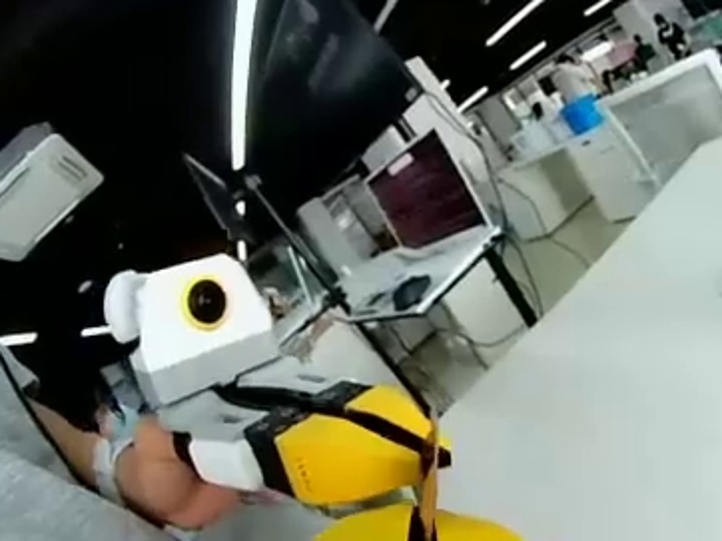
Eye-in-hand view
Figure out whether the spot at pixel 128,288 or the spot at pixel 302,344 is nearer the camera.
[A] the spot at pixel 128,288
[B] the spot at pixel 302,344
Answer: A
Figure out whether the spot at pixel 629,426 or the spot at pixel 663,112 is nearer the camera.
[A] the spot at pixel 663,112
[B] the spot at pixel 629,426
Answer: B
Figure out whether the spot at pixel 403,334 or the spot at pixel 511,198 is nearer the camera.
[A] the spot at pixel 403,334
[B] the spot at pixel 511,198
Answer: A
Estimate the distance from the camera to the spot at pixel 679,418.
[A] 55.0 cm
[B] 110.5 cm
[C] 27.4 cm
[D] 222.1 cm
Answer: C
